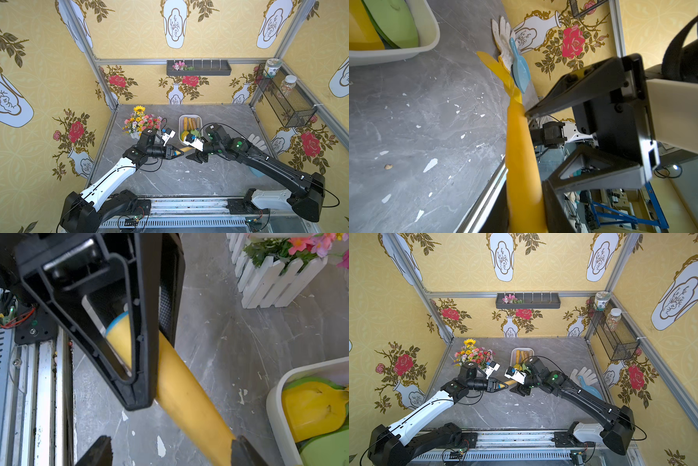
[request] What is the depth gap between the gripper fingertips and the storage box at (276,401), along the approach direction only? [mm]
[reply] 140 mm
[request] Which way should I jog the tool to line it up with the storage box at (276,401), left or right?
[reply] right
